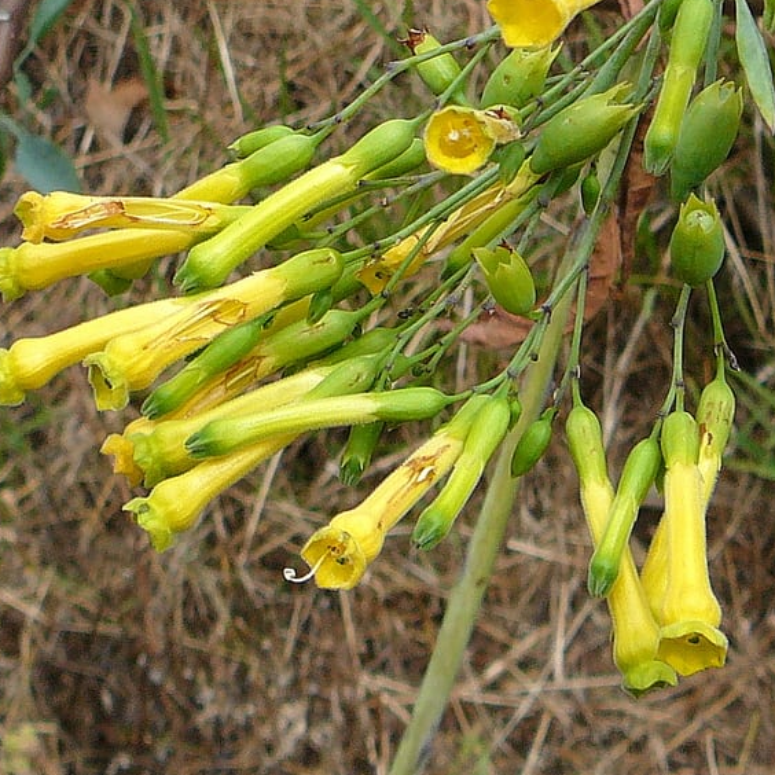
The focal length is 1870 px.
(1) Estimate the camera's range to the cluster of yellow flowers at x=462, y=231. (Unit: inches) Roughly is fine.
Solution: It's 10 inches away.
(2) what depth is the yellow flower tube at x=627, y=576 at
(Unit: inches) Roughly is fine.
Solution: 10 inches, roughly.
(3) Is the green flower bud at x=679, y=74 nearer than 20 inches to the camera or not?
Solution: Yes.
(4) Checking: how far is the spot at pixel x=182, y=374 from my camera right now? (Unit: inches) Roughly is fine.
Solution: Approximately 10 inches.
